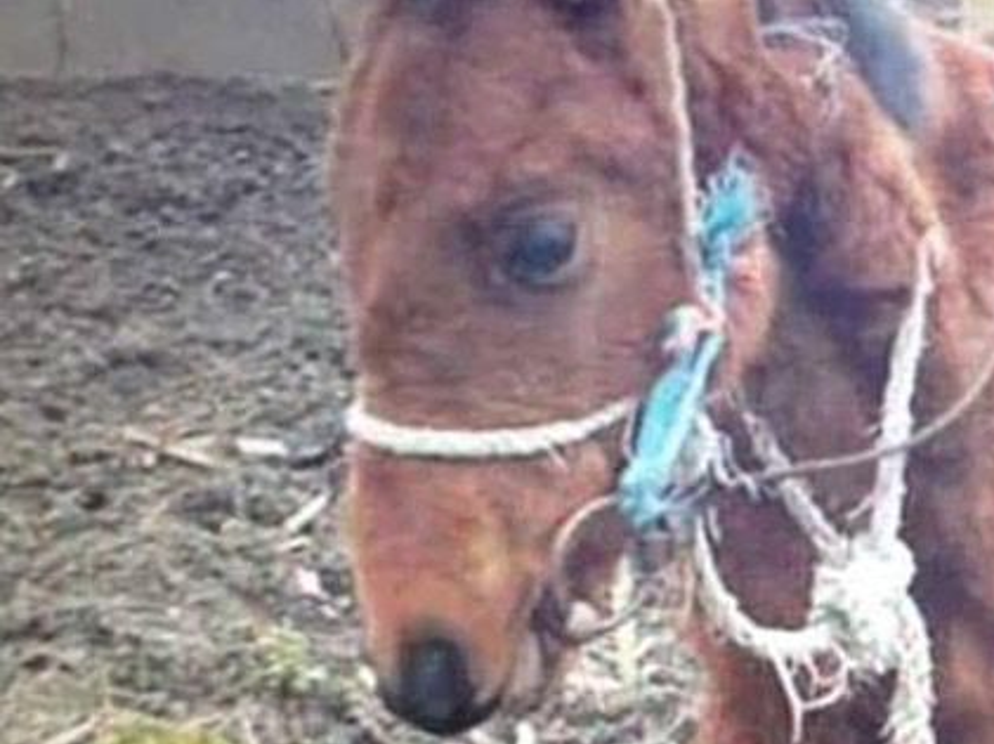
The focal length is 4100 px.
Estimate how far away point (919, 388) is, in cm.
261.5
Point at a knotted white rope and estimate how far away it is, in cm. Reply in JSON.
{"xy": [844, 568], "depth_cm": 253.6}
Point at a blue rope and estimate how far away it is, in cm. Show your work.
Position in the image: (690, 357)
Opposite edges: (643, 532), (742, 159)
Size in the image = sqrt((742 - 643)**2 + (532 - 159)**2) = 386 px
Real size ~ 23.0 cm
Distance from the camera = focal length * real size / size in the image = 4100 * 23.0 / 386 = 244.3 cm
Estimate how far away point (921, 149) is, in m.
2.668
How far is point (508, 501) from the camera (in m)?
2.376
